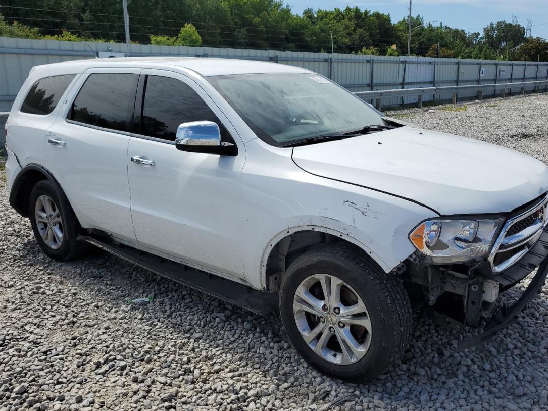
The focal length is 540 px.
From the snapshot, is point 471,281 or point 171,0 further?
point 171,0

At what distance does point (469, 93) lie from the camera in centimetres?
3018

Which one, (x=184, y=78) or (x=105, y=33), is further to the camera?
(x=105, y=33)

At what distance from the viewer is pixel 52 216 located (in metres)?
5.43

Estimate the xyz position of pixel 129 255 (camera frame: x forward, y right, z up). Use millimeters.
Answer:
(4763, -1262, -438)

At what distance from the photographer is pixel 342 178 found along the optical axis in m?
3.23

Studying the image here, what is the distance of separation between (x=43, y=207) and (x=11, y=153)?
28.2 inches

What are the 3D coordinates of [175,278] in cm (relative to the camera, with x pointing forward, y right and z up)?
(431, -78, -58)

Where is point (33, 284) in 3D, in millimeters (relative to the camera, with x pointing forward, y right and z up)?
(5052, -2215, -729)

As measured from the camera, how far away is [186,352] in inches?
151

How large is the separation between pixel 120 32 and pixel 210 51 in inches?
2249

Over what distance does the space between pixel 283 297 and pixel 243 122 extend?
4.03 ft

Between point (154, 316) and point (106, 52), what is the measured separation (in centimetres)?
1252

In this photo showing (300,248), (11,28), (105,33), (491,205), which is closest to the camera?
(491,205)

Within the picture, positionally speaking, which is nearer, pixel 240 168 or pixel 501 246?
pixel 501 246

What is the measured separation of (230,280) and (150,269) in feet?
2.57

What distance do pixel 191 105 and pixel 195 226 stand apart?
909mm

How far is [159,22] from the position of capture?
74.8m

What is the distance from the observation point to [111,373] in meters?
3.61

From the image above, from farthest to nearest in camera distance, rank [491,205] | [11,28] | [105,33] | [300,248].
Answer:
[105,33] → [11,28] → [300,248] → [491,205]

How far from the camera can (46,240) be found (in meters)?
5.58

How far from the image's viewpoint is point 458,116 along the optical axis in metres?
18.3

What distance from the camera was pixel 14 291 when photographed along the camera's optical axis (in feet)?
16.2
